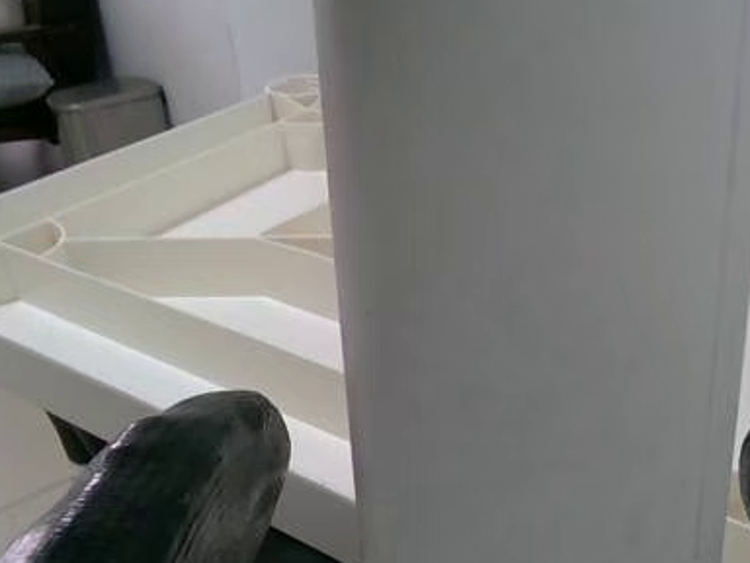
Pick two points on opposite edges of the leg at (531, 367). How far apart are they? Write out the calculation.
True size ≈ 3.8 cm
Edge pixels: (346, 367), (741, 367)
Size in the image = 741 - 346 = 395 px
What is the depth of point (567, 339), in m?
0.068
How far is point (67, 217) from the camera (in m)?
0.434
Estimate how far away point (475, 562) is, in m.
0.078
